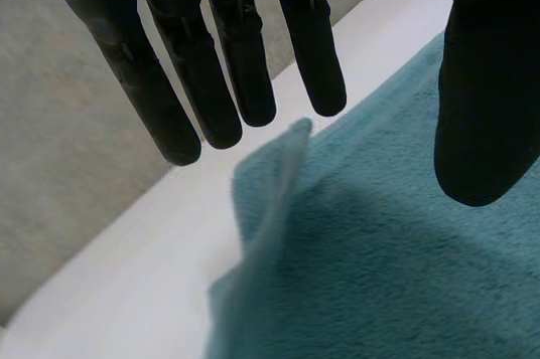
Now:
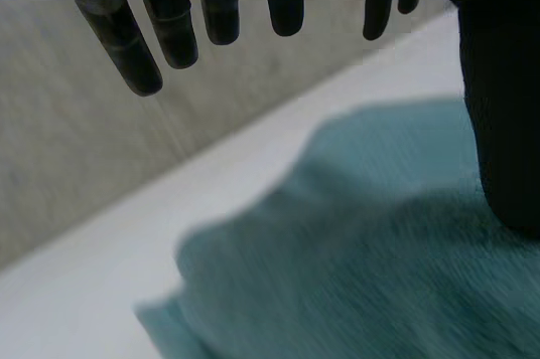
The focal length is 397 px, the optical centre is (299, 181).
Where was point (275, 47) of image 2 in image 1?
out of view
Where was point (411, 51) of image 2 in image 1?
out of view
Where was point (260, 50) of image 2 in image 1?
out of view
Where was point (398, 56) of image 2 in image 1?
out of view
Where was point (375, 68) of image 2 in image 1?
out of view
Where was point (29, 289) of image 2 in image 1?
[221, 166]
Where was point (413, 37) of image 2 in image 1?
out of view
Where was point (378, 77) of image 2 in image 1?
out of view
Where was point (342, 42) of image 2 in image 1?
out of view
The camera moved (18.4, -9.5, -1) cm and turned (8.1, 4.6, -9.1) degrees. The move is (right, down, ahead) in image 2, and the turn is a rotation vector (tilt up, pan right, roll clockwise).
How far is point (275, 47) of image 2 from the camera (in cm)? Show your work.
Same point in image 1: out of view, so can't triangulate
Depth ~ 67.4 cm
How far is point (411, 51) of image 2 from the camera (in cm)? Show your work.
Same point in image 1: out of view, so can't triangulate
Depth ~ 69.6 cm
